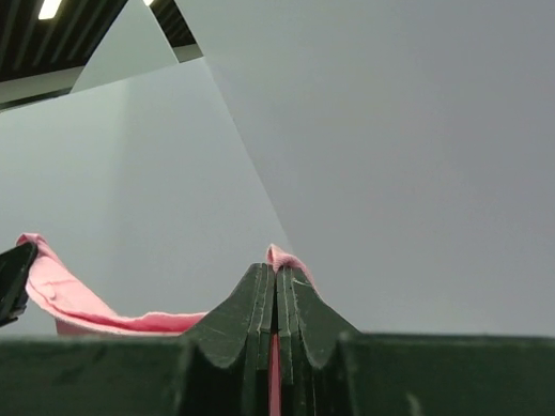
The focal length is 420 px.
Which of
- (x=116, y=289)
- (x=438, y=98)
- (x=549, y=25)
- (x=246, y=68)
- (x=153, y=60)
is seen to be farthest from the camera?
(x=153, y=60)

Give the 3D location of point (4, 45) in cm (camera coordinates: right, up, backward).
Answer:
(-206.1, 122.8, -312.8)

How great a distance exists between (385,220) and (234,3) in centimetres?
56.8

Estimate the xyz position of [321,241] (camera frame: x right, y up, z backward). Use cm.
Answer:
(10.9, -8.2, -104.9)

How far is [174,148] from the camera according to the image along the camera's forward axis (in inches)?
38.55

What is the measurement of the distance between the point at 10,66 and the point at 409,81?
3715mm

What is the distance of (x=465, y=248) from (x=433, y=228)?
67 millimetres

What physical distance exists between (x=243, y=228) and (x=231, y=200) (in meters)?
0.077

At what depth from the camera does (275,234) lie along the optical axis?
1.124m

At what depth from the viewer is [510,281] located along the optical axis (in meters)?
0.738

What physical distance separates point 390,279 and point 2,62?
11.918ft

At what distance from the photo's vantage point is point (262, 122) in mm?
1011

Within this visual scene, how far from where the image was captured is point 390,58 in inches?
28.00

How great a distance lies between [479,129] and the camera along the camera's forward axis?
0.660 m

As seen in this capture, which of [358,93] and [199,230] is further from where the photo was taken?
[199,230]

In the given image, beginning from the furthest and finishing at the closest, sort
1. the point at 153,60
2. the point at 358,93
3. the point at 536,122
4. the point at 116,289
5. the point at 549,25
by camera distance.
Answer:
the point at 153,60 > the point at 116,289 > the point at 358,93 > the point at 536,122 > the point at 549,25

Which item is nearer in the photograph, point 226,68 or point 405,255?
point 405,255

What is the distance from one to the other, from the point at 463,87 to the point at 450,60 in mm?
46

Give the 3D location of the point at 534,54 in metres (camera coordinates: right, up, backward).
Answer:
(0.349, 0.209, -0.563)

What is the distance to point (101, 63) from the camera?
1287 millimetres

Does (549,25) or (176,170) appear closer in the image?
(549,25)

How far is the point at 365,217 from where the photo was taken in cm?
91.1

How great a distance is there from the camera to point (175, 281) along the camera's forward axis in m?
0.941
